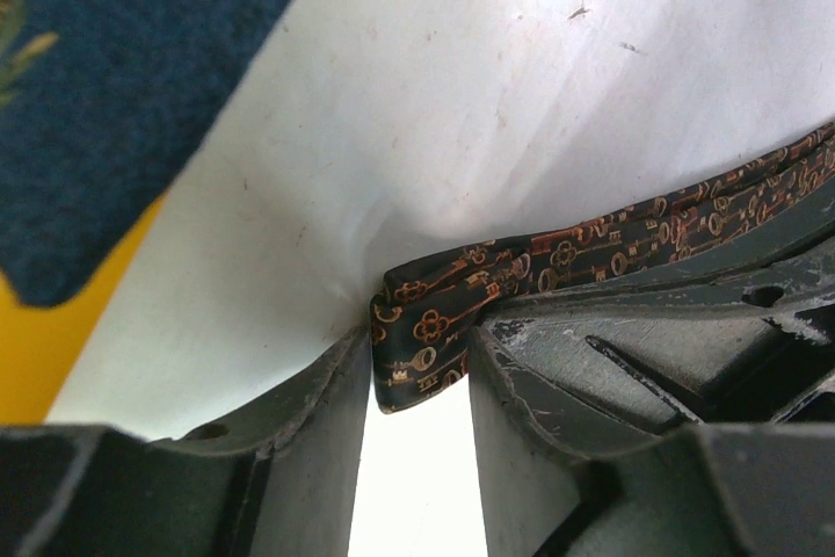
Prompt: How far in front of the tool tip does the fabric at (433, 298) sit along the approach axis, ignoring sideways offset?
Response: 0.9 cm

